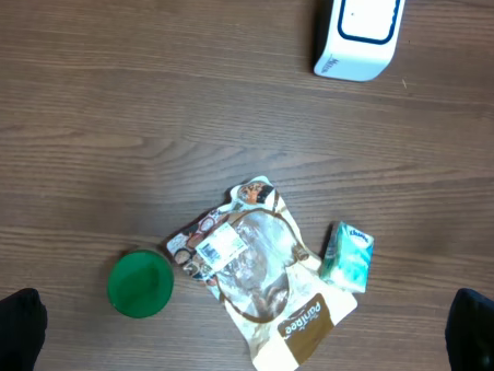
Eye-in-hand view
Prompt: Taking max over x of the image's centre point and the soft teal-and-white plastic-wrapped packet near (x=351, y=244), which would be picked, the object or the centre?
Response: The object

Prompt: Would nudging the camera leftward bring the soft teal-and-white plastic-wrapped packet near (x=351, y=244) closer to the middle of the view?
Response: No

